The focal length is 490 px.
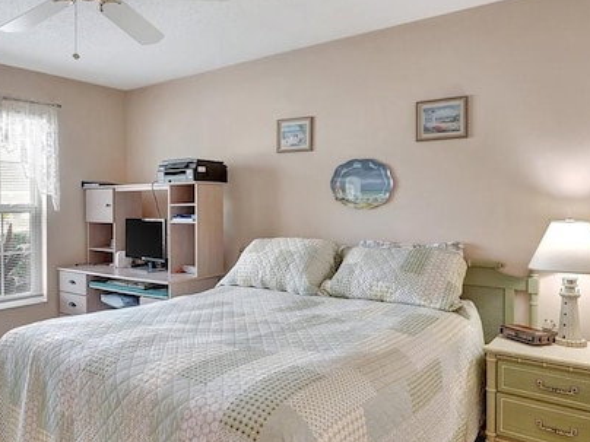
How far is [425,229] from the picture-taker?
3229 mm

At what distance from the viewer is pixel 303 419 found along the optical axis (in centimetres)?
135

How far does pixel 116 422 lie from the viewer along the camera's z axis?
5.00 feet

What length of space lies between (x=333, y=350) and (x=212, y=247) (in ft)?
7.19

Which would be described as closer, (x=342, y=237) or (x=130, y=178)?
(x=342, y=237)

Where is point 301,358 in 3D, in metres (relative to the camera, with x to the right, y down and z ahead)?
(0.02, 0.48, 1.73)

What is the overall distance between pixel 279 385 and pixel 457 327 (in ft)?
4.35

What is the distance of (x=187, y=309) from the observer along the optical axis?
8.19 ft

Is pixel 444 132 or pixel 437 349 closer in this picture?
pixel 437 349

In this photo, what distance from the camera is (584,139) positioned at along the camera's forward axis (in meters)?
2.79

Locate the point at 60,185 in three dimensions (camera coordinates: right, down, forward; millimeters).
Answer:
(-2089, -313, 4170)

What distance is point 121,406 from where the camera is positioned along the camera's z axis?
1.52 m

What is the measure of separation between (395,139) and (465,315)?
124cm

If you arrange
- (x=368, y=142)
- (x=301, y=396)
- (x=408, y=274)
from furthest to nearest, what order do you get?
(x=368, y=142)
(x=408, y=274)
(x=301, y=396)

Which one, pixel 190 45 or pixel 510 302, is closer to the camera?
pixel 510 302

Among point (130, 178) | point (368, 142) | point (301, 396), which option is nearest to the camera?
point (301, 396)

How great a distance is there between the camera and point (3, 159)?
3.82 m

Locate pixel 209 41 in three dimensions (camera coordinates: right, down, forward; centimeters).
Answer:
(-61, -127, 346)

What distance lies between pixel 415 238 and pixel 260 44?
1743 mm

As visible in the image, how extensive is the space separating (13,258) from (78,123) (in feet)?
4.42

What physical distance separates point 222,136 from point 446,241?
2.00m

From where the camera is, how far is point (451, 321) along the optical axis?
2.52 metres

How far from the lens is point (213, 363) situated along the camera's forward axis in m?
1.63
